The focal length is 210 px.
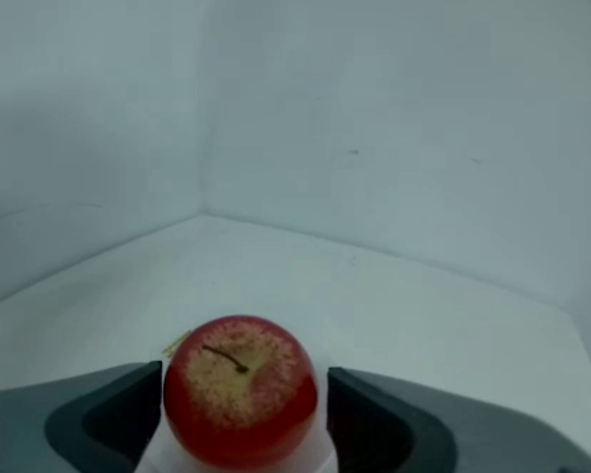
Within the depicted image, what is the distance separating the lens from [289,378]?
68 millimetres

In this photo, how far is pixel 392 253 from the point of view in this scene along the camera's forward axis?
0.35 m

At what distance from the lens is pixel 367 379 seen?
0.216 ft

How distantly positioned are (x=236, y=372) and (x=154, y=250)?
14.88 inches

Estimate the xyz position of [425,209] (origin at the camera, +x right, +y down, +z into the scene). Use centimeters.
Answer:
(19.2, -4.1, 30.9)

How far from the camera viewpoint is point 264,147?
1.347 feet

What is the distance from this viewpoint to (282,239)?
0.39 metres

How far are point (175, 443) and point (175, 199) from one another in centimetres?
53.7

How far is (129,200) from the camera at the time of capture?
399 mm

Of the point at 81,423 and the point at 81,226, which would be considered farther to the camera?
the point at 81,226

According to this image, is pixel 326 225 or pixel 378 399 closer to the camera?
pixel 378 399

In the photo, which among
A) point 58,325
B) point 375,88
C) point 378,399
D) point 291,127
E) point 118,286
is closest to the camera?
point 378,399

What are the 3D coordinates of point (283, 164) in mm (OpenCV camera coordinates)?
(-20, -138, 404)

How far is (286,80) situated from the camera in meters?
0.34

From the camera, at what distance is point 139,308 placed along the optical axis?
0.674ft

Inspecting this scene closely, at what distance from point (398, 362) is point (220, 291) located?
0.21 m

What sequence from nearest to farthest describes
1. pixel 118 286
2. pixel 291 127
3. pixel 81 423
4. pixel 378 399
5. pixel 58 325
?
pixel 81 423 → pixel 378 399 → pixel 58 325 → pixel 118 286 → pixel 291 127

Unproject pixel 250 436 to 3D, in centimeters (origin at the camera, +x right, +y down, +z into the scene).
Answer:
(-1.1, 6.5, 5.2)

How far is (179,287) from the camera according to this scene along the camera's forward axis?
252mm

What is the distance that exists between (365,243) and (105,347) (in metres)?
0.40

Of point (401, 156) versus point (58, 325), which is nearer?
point (58, 325)

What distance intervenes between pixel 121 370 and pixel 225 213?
0.50 metres

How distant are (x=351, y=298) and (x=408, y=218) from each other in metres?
0.17
